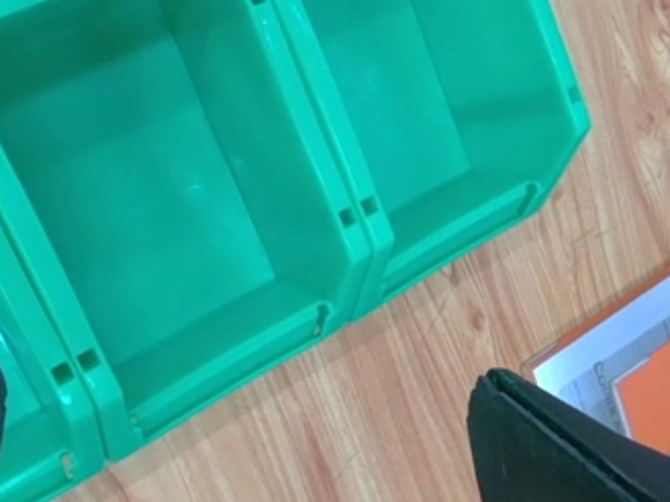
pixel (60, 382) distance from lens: 29.1cm
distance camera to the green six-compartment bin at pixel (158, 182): 38.3cm
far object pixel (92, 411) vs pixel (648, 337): Pixel (648, 337)
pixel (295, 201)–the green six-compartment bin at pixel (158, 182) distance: 6.7cm
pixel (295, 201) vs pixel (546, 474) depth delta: 24.5cm
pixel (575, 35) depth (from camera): 49.5cm
